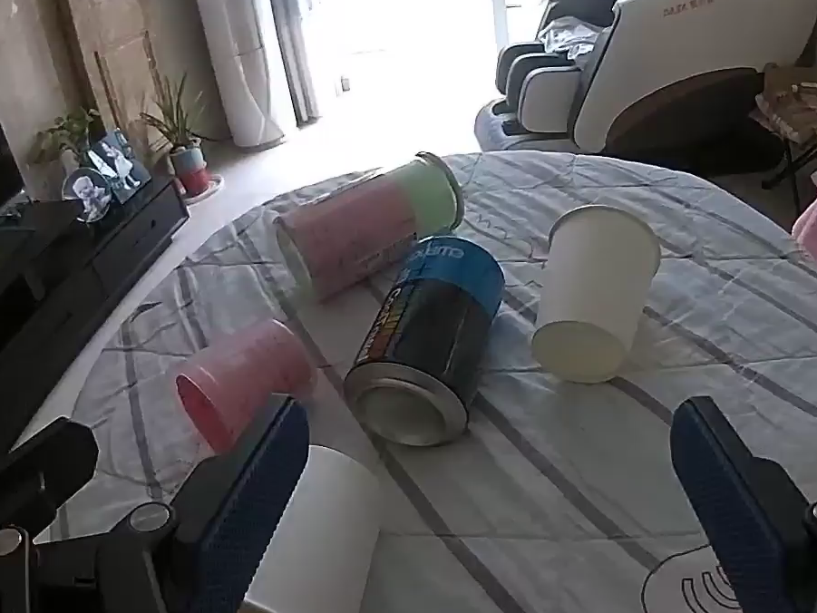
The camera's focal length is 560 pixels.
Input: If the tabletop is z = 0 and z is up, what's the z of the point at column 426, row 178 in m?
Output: approximately 0.054 m
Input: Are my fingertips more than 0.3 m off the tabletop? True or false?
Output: false
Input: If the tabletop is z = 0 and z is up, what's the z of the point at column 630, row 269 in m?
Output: approximately 0.048 m
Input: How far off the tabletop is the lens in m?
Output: approximately 0.234 m
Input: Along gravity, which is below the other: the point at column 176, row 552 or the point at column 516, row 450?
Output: the point at column 516, row 450
